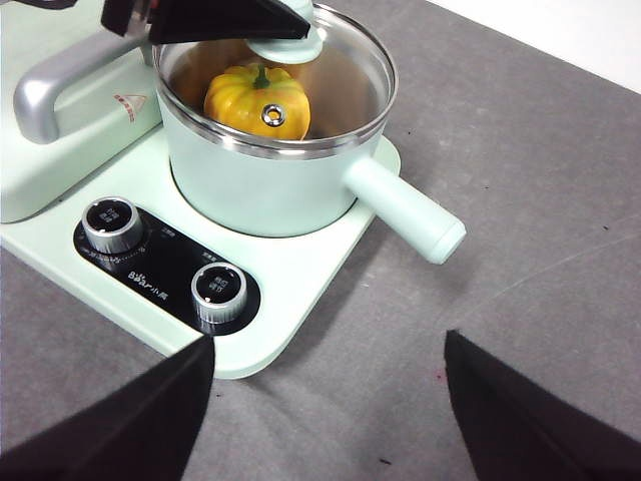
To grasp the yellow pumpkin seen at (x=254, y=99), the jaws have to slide left.
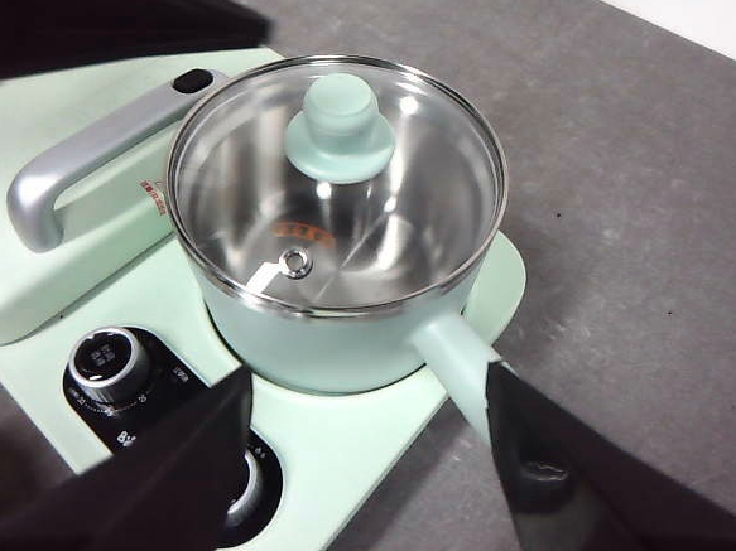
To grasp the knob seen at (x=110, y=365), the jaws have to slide left.
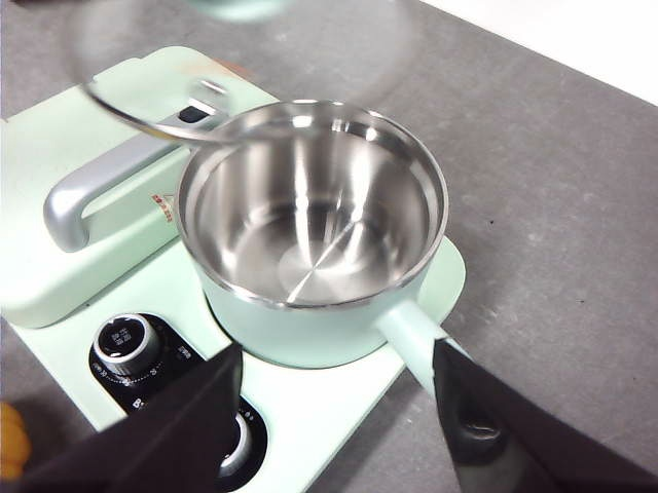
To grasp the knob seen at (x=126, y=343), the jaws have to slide left.
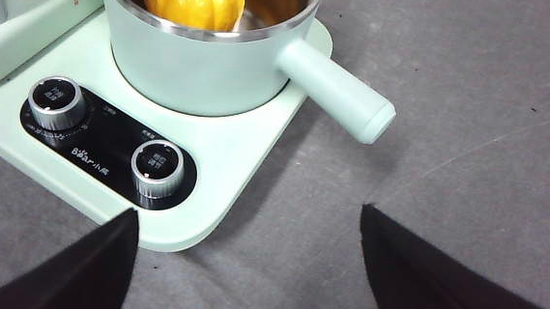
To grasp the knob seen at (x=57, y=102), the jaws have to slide left.
